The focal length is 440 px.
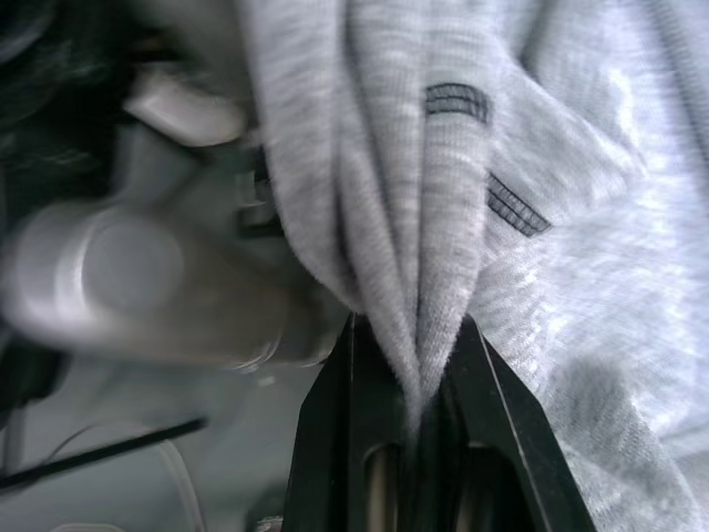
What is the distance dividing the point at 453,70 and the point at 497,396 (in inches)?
2.18

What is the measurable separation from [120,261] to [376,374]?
24.4 centimetres

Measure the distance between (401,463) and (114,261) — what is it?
0.250 meters

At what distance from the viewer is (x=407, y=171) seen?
0.223 feet

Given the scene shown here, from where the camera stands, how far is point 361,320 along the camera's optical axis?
2.80 inches

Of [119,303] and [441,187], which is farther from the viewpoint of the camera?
[119,303]

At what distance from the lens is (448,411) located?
0.210 feet

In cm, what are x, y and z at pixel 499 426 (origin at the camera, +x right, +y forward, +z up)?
(2.1, 6.1, -2.3)

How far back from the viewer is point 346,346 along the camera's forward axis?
6.8 centimetres

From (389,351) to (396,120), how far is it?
0.037 metres

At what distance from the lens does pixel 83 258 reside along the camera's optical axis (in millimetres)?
248

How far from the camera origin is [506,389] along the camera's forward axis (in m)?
0.066

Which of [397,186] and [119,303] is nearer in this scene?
[397,186]

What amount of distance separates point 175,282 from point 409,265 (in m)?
0.271

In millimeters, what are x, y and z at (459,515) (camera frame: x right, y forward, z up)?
(16, 63, -36)

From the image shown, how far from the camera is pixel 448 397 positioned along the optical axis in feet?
0.211

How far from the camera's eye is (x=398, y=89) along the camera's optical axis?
7.2cm

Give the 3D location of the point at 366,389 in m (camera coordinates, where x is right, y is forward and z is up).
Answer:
(0.003, 0.064, -0.018)

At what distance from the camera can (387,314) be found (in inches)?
2.66

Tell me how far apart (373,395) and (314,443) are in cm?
1.1

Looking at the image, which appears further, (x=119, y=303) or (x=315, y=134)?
(x=119, y=303)
